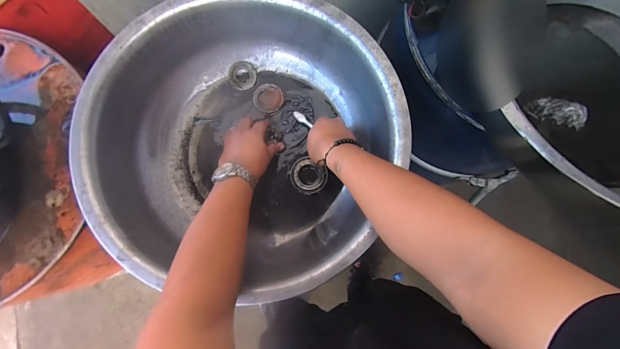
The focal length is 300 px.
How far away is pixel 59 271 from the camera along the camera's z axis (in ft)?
2.01

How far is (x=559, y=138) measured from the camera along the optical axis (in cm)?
55.4

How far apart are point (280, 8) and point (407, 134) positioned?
0.30 metres

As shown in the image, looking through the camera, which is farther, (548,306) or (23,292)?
(23,292)

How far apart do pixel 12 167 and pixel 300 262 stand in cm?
54.2

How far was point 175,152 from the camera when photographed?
0.58m

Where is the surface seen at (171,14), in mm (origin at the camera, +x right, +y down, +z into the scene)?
(-226, -262, 491)

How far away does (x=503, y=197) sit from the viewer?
1.40 meters

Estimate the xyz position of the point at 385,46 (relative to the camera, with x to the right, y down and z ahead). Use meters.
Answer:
(0.222, -0.377, 0.878)

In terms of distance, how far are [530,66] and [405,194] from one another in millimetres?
482

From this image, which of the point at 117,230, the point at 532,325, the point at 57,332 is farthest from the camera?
the point at 57,332

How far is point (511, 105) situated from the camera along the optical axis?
41.8 centimetres

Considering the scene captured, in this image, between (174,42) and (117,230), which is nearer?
(117,230)

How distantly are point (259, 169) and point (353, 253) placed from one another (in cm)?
21.1

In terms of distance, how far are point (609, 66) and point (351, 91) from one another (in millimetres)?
539

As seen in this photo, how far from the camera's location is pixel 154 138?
0.57 m

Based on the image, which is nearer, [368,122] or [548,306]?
[548,306]

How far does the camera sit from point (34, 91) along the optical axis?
23.53 inches

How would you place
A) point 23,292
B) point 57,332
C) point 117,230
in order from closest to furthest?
point 117,230
point 23,292
point 57,332

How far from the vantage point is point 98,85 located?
18.25 inches

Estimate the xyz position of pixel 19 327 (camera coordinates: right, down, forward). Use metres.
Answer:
(-1.261, 0.666, 1.301)

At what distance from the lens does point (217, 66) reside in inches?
23.69

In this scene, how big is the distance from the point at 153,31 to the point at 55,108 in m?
0.31
